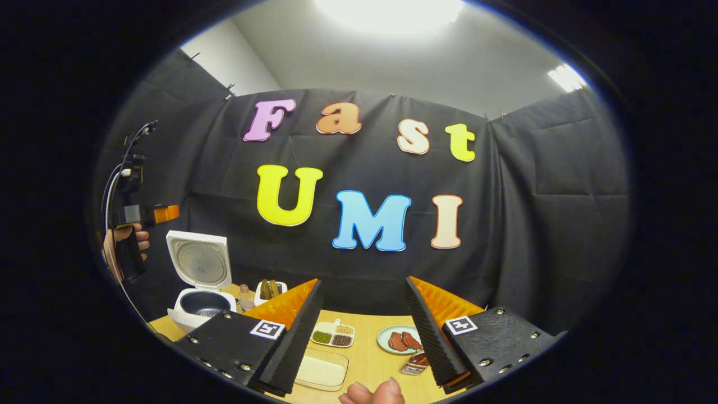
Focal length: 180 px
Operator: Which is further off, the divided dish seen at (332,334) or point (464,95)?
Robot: point (464,95)
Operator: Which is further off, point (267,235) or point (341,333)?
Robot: point (267,235)
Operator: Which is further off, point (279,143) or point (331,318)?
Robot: point (279,143)
